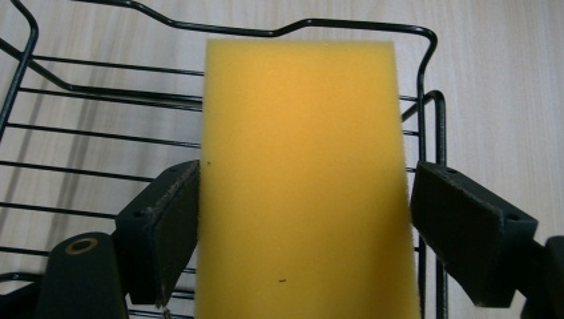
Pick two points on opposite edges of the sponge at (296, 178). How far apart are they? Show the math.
Actual size ≈ 6.6 cm
Edge pixels: (201, 178), (406, 178)
Apparent size = 406 - 201 = 205 px
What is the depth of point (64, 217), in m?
0.152
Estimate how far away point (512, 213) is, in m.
0.064
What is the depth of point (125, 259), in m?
0.065
